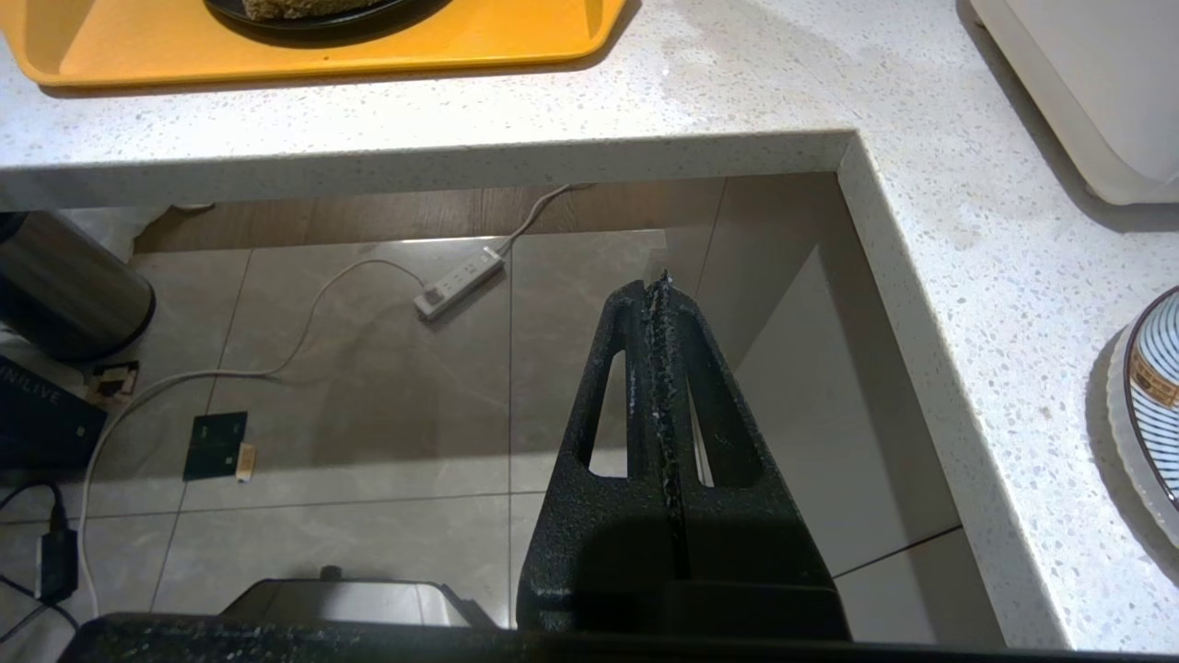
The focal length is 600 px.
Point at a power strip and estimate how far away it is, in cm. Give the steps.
Pixel: (476, 270)
Edges: (418, 312), (496, 253)
Span in pixels = √((496 − 418)² + (312 − 253)²) = 98 px
Actual span ≈ 21.3 cm
Distance = focal length × actual span / span in pixels = 600 × 21.3 / 98 = 130.4 cm
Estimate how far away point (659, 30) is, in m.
0.412
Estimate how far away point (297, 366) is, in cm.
121.8
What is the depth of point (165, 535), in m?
1.048
